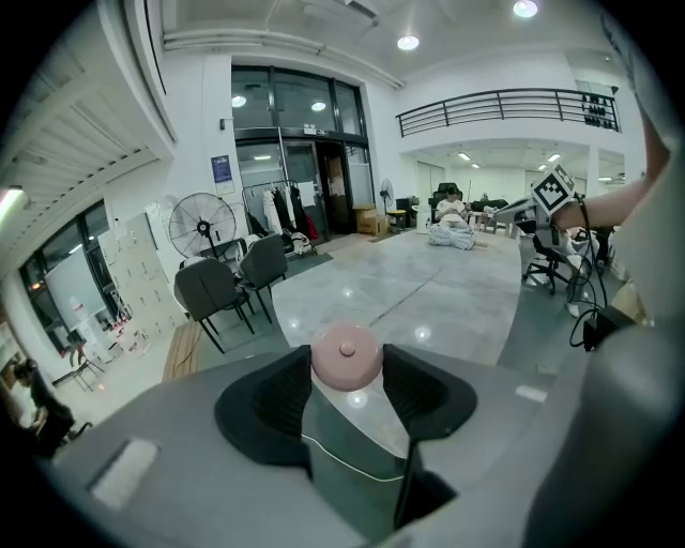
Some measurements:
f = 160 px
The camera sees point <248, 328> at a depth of 1.29 meters.
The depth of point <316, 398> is 0.84 meters.
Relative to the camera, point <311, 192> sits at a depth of 3.34 meters.
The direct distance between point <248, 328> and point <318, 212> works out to 2.97 meters.
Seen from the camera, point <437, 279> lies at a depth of 0.45 meters.
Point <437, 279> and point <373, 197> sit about 4.58 meters from each other.
